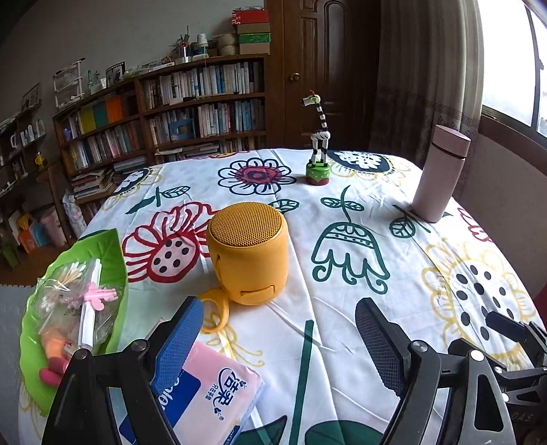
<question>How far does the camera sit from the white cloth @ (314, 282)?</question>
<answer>~9.1 inches</answer>
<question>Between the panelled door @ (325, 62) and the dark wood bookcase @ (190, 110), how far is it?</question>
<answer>~39.1 inches</answer>
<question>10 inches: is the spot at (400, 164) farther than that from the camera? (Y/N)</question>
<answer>Y</answer>
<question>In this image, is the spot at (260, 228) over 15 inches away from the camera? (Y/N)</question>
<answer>N</answer>
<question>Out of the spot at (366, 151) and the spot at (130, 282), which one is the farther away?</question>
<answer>the spot at (366, 151)</answer>
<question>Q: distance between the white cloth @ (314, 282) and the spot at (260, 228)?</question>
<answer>~3.8 inches</answer>
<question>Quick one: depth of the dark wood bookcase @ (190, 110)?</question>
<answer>~48.7 inches</answer>
